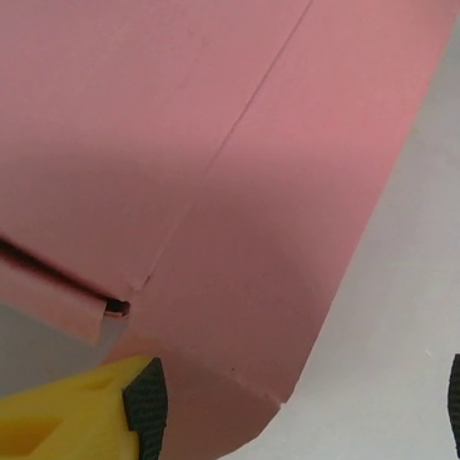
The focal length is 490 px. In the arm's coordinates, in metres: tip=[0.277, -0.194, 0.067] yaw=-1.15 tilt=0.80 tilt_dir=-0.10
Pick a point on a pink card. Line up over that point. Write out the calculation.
Pink card: at (162, 92)
Going straight down, the gripper lands at: (288, 375)
Offset right in the image ≈ -0.028 m
Offset up in the image ≈ 0.057 m
Image right, in the arm's axes = (cos(yaw), sin(yaw)) = (cos(-1.15), sin(-1.15)) = (0.408, -0.913)
Image up, in the arm's axes = (-sin(yaw), cos(yaw)) = (0.913, 0.408)
Move = offset right * image right + offset up * image up = -0.028 * (0.408, -0.913) + 0.057 * (0.913, 0.408) = (0.041, 0.049) m
Target = tip + move = (0.277, -0.194) + (0.041, 0.049) = (0.318, -0.145) m
Length of the move = sqrt(0.041^2 + 0.049^2) = 0.064 m
Lined up already (within 0.02 m)? 0.064 >= 0.02, so no
